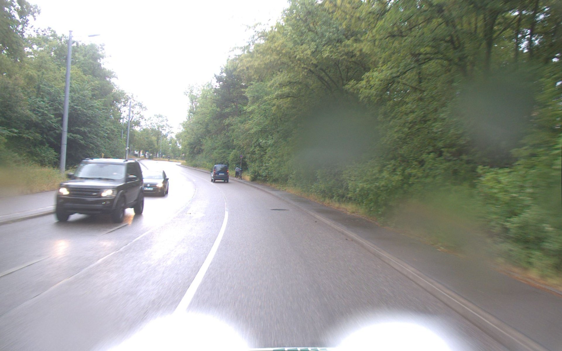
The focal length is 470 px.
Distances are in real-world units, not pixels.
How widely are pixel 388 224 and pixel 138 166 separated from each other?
9298 mm

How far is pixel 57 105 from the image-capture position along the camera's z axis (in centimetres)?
3352

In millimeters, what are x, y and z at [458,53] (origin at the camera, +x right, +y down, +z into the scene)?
(4402, -2887, 12053)

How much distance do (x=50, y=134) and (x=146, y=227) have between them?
24.3 metres

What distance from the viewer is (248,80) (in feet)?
65.9

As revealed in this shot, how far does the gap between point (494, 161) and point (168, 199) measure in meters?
18.6

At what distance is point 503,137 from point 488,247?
272 cm

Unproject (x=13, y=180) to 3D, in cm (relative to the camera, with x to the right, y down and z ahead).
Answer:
(-1213, 31, 2106)

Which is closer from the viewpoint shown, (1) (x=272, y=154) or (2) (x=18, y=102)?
(2) (x=18, y=102)

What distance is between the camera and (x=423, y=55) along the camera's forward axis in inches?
477

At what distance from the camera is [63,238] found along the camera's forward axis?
1091cm

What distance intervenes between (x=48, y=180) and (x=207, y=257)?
775 inches

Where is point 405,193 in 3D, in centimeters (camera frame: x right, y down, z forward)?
(343, 58, 1354)

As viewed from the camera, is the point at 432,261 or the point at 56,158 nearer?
the point at 432,261

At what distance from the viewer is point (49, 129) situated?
3303cm

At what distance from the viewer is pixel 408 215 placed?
41.1 feet

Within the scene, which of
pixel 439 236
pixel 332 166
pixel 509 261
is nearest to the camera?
pixel 509 261

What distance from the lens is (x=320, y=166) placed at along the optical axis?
28.4 meters

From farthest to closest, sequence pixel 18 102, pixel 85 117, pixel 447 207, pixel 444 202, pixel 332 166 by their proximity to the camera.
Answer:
pixel 85 117 → pixel 18 102 → pixel 332 166 → pixel 444 202 → pixel 447 207

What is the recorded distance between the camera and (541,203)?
25.9ft

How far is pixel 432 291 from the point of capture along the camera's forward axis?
20.7ft

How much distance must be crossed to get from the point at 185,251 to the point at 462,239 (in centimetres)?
534

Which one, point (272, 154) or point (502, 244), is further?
point (272, 154)
